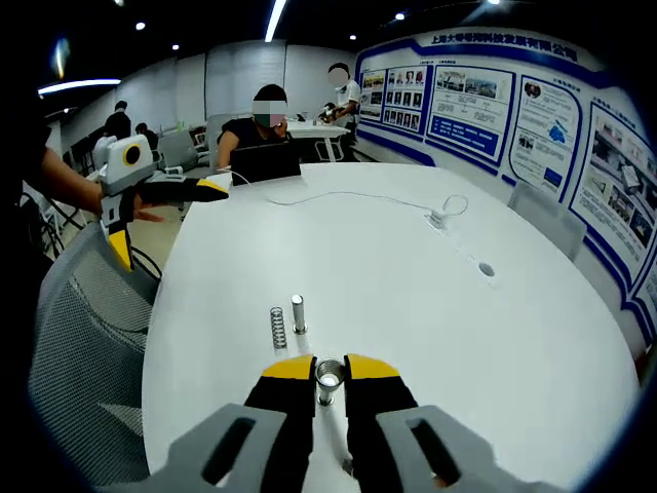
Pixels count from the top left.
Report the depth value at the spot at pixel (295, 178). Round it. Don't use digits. Sixty-six centimetres.
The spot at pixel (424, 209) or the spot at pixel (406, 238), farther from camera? The spot at pixel (424, 209).
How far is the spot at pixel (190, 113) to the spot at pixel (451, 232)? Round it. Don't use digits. Four hundred eighty-nine centimetres.
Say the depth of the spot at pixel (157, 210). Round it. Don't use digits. Two hundred thirteen centimetres.
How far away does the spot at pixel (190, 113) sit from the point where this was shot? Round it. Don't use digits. Two hundred ninety-four centimetres.
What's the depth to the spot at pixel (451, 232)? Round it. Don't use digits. Forty-six centimetres.
